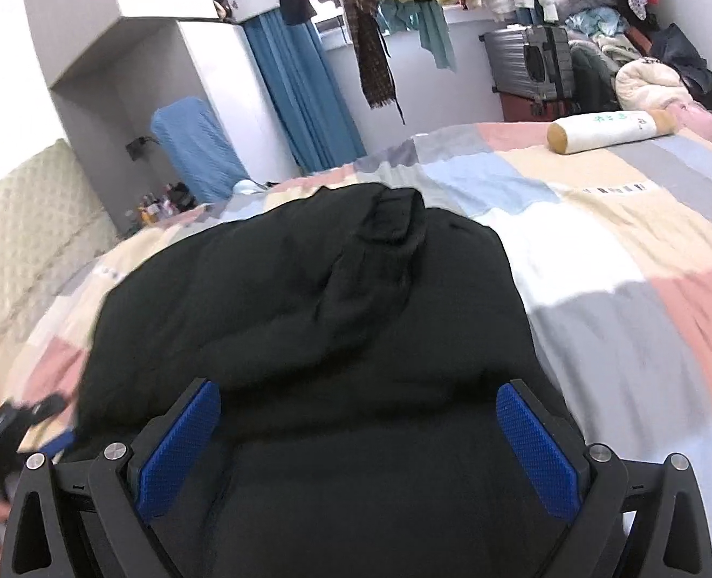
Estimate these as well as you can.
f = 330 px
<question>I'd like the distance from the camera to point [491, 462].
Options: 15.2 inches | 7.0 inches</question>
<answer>7.0 inches</answer>
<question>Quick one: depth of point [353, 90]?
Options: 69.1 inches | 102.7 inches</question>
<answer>69.1 inches</answer>
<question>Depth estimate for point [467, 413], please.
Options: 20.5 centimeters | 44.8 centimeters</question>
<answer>20.5 centimeters</answer>
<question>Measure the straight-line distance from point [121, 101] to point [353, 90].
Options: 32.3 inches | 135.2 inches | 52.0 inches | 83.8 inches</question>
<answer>52.0 inches</answer>
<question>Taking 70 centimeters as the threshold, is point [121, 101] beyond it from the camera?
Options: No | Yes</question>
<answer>Yes</answer>
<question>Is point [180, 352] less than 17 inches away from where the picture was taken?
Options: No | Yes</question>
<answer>Yes</answer>
